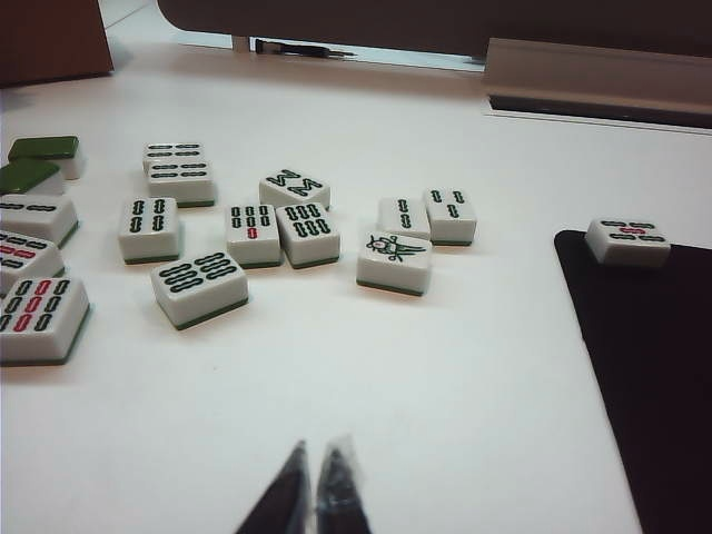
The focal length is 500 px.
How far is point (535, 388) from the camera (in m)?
0.261
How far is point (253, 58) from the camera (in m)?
0.659
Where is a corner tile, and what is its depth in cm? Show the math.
Pixel: (630, 240)
Edge pixels: (626, 265), (628, 221)
Size in the image = √((628 - 626)² + (265 - 221)²) = 44 px
Real size ≈ 3.2 cm
Depth = focal length × real size / size in the image = 500 × 3.2 / 44 = 36.4 cm
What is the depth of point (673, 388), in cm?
26.6
